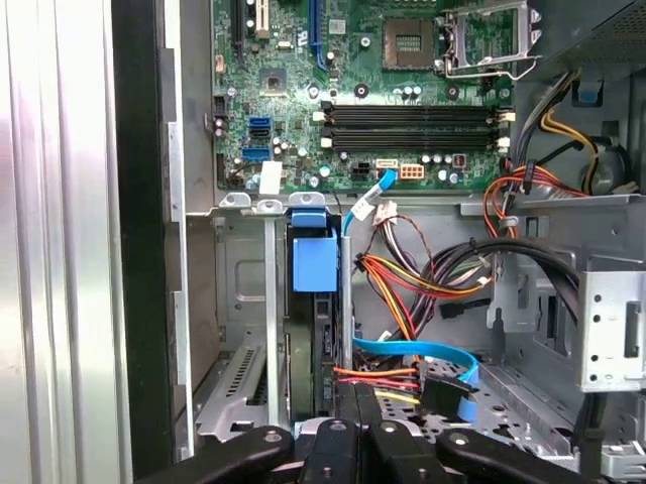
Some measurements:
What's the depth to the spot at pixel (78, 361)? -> about 14.0 in
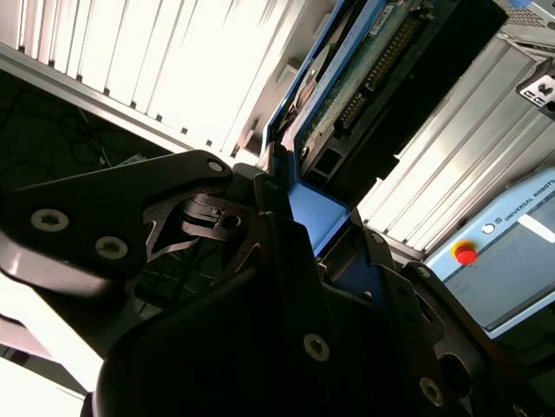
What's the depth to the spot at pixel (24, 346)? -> about 3.1 in
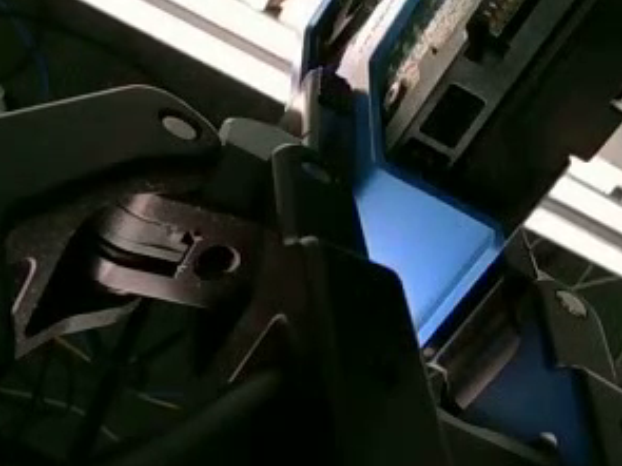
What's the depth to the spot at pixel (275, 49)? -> about 15.9 in
